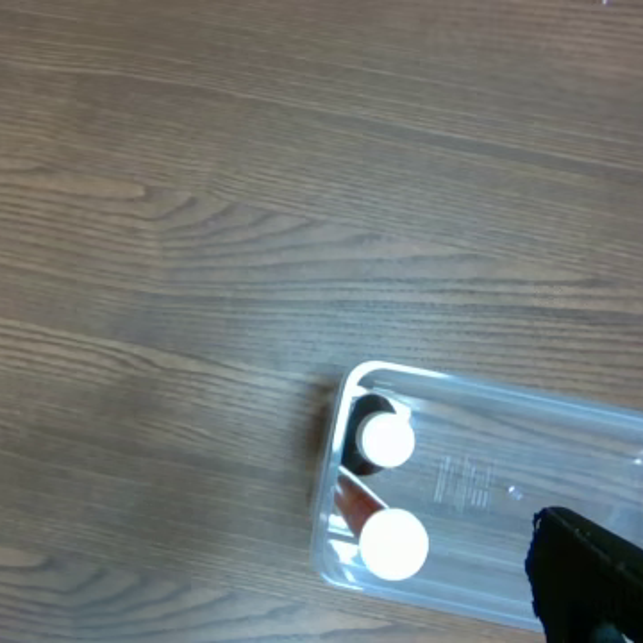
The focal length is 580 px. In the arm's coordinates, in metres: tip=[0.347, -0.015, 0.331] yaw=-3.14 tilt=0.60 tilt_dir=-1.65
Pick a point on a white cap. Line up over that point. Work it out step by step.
White cap: pixel (393, 536)
Where the gripper would land: (224, 433)
Gap right in the picture ≈ 0.083 m
Gap up in the picture ≈ -0.044 m
Picture right, in the arm's axes = (cos(yaw), sin(yaw)) = (cos(-3.14), sin(-3.14)) = (-1.000, -0.002)
Picture up, in the arm's axes = (-sin(yaw), cos(yaw)) = (0.002, -1.000)
Move = gap right * picture right + gap up * picture up = 0.083 * (-1.000, -0.002) + (-0.044) * (0.002, -1.000) = (-0.083, 0.044) m
Target = tip + move = (0.347, -0.015) + (-0.083, 0.044) = (0.264, 0.029) m
Distance to move = sqrt((-0.083)^2 + 0.044^2) = 0.094 m
Lined up already (within 0.02 m)? 0.094 >= 0.02, so no
